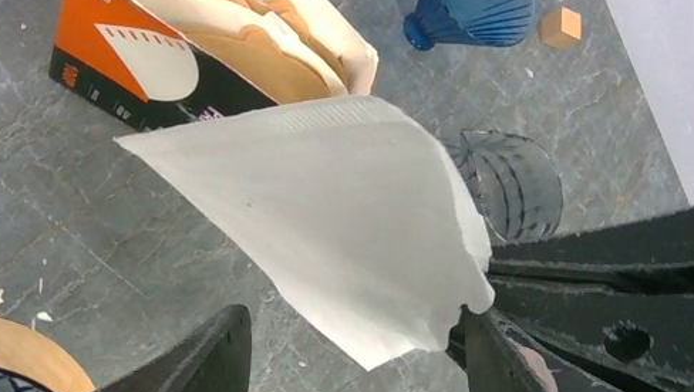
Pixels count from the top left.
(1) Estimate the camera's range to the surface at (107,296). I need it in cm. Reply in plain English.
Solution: From the viewpoint of this photo, the surface at (107,296) is 35.4 cm away.
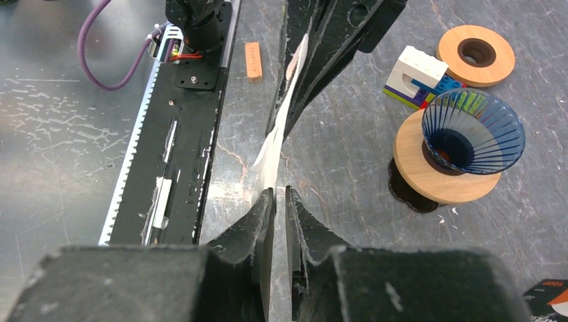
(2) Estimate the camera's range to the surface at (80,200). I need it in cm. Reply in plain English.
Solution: From the viewpoint of this photo, the surface at (80,200) is 41.0 cm away.
